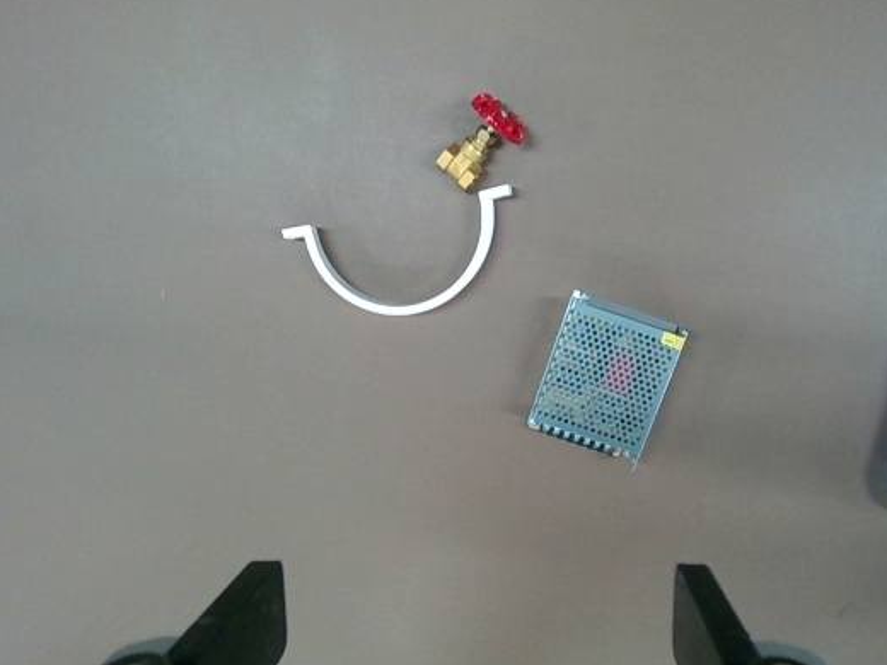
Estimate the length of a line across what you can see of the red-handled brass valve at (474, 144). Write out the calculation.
Physical size ≈ 7.0 cm
Endpoints: (449, 173), (507, 109)
Size in the image = √((507 − 449)² + (173 − 109)²) = 86 px
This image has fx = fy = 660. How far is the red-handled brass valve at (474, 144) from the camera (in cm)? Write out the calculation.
Depth = focal length × physical size / size in the image = 660 × 7.0 / 86 = 53.7 cm
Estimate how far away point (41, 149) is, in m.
0.58
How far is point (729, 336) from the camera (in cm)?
58.5
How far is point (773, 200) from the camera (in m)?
0.56
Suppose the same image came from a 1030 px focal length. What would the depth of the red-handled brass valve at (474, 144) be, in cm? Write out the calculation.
Depth = focal length × physical size / size in the image = 1030 × 7.0 / 86 = 83.8 cm
